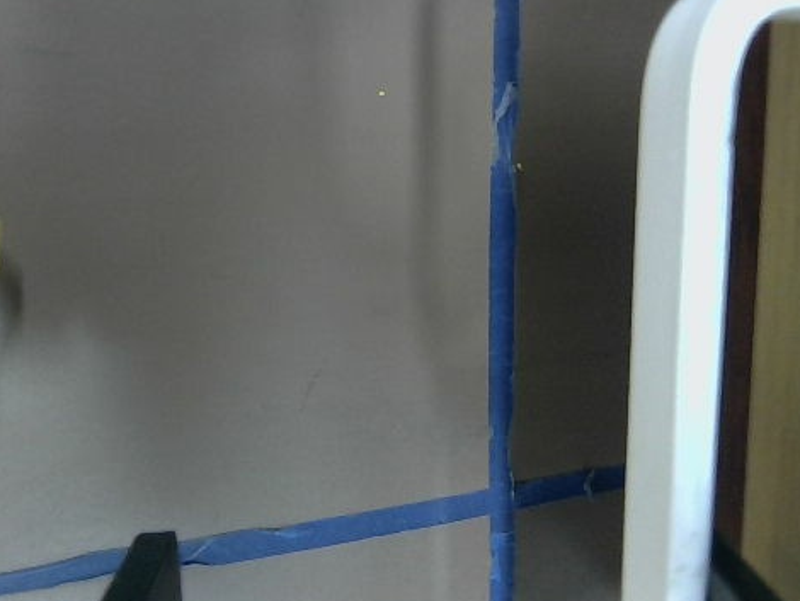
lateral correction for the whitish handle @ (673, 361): Right.
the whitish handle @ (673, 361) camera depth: 5in.
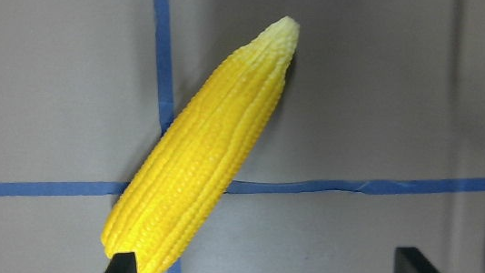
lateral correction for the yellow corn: Left.
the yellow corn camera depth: 10in.
